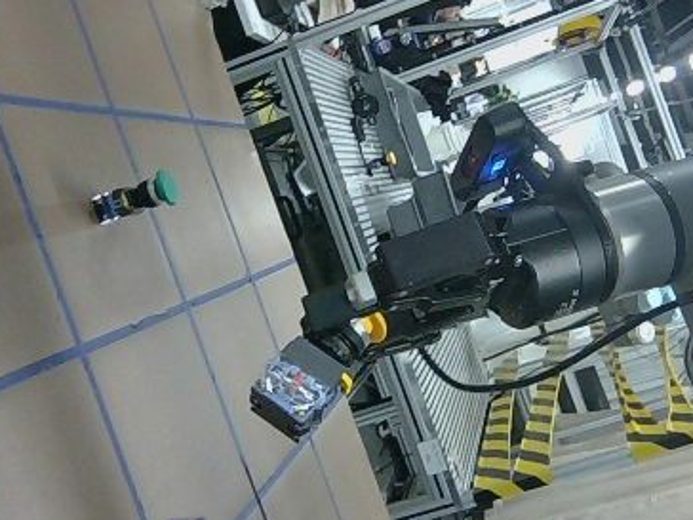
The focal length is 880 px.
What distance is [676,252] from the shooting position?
0.463 m

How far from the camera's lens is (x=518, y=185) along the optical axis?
475 millimetres

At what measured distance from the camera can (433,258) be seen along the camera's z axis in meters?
0.414

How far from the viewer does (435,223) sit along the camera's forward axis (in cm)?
44.2

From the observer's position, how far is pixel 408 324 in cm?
42.6

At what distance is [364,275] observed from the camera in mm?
434

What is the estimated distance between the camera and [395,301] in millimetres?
420

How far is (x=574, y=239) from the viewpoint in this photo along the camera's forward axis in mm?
435

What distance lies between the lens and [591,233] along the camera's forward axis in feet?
1.440
